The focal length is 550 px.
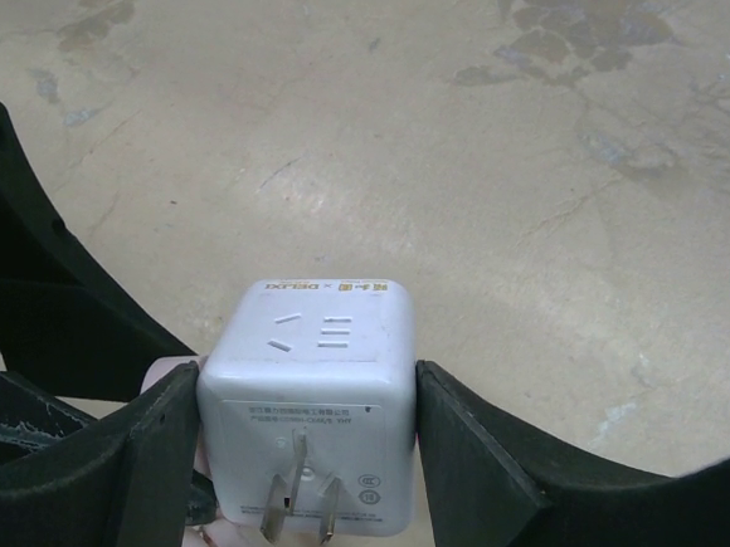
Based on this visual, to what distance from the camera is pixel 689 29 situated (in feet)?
1.00

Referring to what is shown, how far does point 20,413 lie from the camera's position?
0.392 ft

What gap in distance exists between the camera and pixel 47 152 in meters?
0.32

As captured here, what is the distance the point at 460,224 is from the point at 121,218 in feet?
0.62

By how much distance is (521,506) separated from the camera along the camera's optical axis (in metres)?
0.08

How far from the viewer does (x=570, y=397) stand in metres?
0.25

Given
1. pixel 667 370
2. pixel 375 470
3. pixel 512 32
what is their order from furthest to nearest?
1. pixel 512 32
2. pixel 667 370
3. pixel 375 470

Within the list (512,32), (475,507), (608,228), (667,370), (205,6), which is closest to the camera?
(475,507)

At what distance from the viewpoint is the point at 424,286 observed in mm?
271

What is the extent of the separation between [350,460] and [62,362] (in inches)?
4.02

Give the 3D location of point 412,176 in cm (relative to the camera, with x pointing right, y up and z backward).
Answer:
(2.4, 5.1, -29.2)

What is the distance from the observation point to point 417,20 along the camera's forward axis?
327 mm

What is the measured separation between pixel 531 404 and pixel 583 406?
0.02 m

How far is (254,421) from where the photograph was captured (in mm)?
134

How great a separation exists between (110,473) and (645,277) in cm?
25.0

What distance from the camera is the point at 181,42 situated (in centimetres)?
34.2

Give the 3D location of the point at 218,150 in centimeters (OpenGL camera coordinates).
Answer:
(-8.5, 7.1, -31.1)

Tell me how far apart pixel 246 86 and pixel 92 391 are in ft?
0.70

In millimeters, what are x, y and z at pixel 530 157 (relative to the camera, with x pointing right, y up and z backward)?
(84, 59, -289)

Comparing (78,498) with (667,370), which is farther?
(667,370)

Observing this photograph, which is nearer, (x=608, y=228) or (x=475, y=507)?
(x=475, y=507)

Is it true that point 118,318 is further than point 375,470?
Yes

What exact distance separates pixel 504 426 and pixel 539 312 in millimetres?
172
